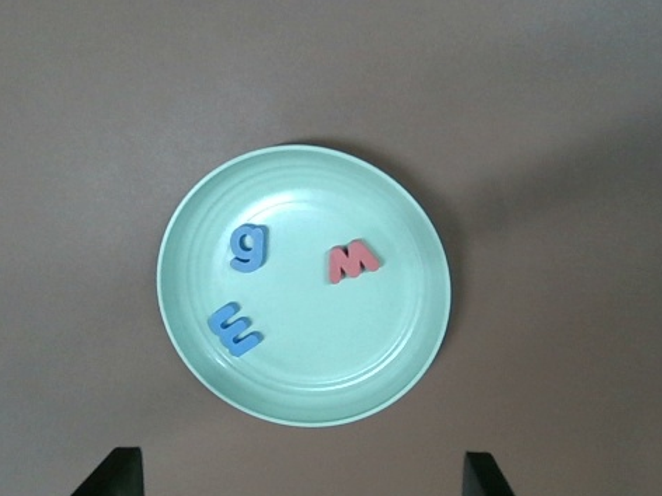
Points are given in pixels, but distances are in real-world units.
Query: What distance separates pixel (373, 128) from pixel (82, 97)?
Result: 7.9 inches
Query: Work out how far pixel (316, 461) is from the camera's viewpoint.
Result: 16.8 inches
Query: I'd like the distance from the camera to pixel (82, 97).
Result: 14.9 inches
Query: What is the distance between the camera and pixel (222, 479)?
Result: 17.4 inches
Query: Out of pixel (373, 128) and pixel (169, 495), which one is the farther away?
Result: pixel (169, 495)
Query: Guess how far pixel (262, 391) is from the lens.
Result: 15.8 inches
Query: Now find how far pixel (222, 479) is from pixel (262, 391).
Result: 4.0 inches
